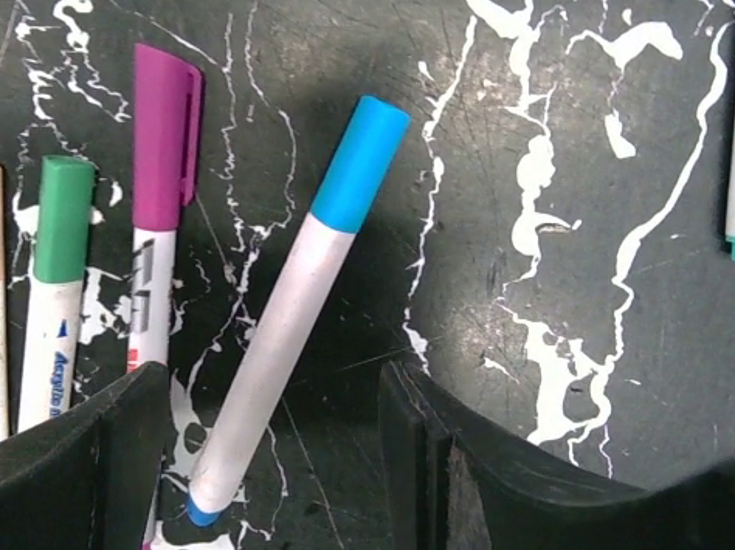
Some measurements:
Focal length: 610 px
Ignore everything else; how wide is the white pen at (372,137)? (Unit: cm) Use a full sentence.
The white pen at (372,137) has a width of 1.3 cm.
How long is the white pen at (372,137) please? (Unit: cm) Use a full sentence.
In real life, the white pen at (372,137) is about 12.1 cm long.
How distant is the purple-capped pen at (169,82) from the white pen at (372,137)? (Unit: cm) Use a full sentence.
The distance of the white pen at (372,137) from the purple-capped pen at (169,82) is about 4.7 cm.
